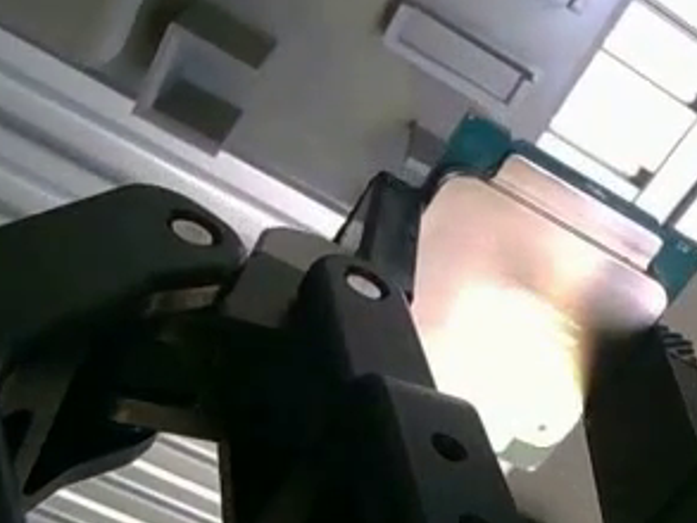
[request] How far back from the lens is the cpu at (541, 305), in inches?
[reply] Approximately 5.7in
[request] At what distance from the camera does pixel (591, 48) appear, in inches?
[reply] Approximately 14.2in
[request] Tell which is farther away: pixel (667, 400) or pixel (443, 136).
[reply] Pixel (443, 136)
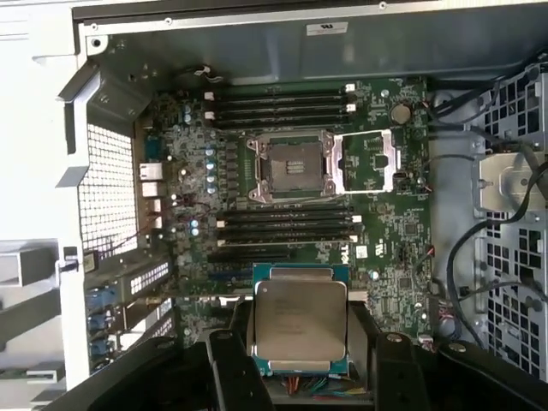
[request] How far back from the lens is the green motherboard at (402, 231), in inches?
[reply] Approximately 14.5in
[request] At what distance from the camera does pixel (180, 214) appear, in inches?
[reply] Approximately 14.7in
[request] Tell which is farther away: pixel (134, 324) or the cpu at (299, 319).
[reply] Pixel (134, 324)
